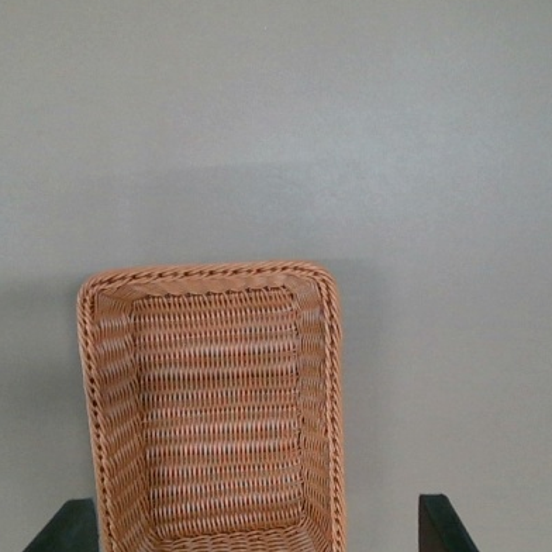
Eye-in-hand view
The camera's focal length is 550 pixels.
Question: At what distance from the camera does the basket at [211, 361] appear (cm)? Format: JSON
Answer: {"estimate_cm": 57.1}

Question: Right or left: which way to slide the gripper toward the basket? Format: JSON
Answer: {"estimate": "left"}

